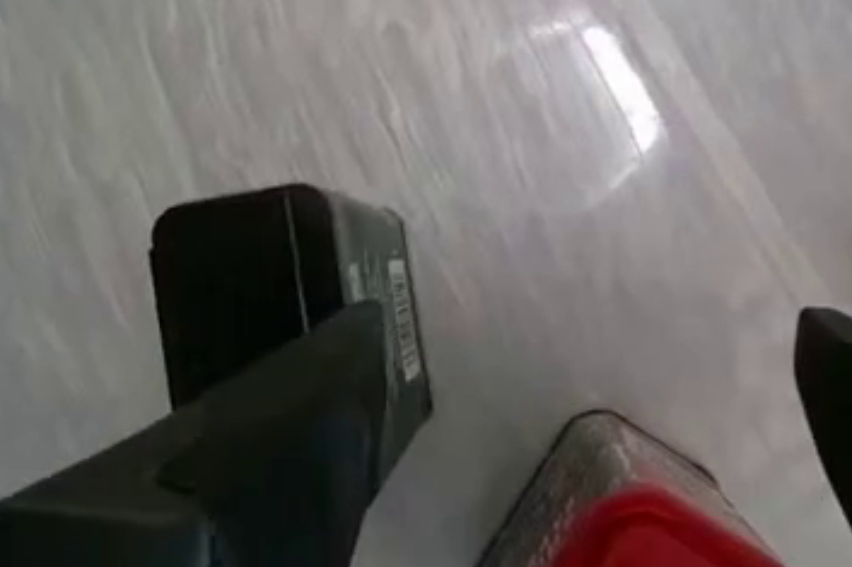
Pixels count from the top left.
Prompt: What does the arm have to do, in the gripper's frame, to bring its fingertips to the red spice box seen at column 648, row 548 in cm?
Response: right: 1.0 / down: 4.0 / forward: 0.1

